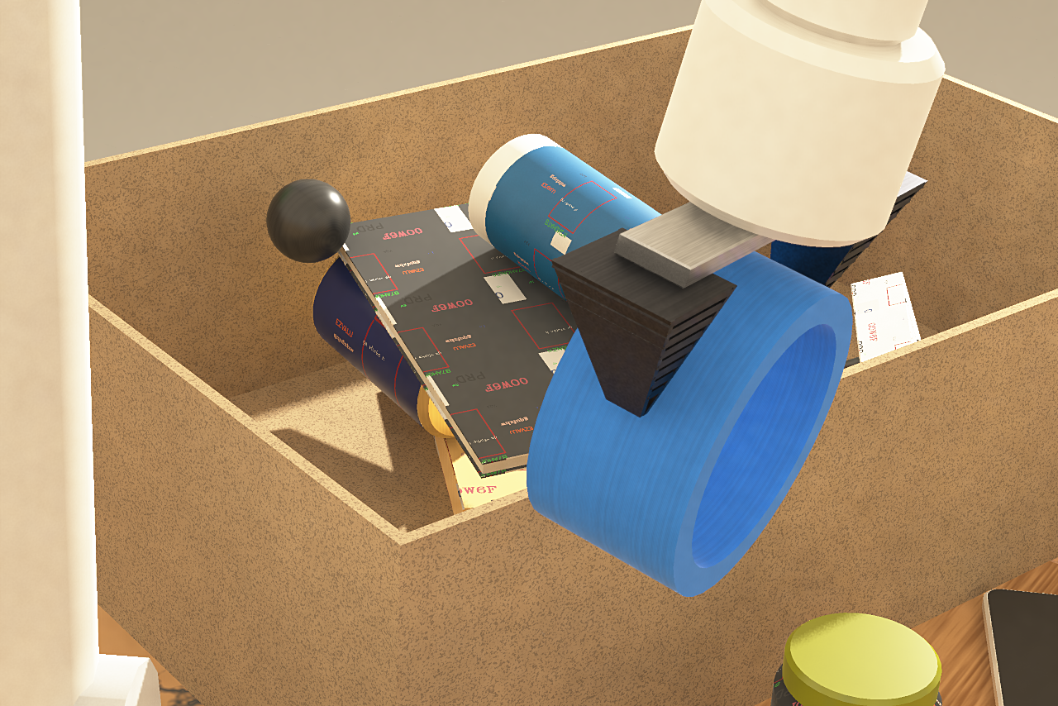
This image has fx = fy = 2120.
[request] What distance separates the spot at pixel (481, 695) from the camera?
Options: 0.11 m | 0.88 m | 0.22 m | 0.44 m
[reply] 0.88 m
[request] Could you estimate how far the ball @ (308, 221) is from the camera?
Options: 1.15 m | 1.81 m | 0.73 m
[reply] 1.15 m
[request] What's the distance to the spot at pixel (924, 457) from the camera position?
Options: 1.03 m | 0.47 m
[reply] 1.03 m
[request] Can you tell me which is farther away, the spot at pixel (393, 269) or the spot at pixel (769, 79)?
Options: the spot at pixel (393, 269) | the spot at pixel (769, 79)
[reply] the spot at pixel (393, 269)
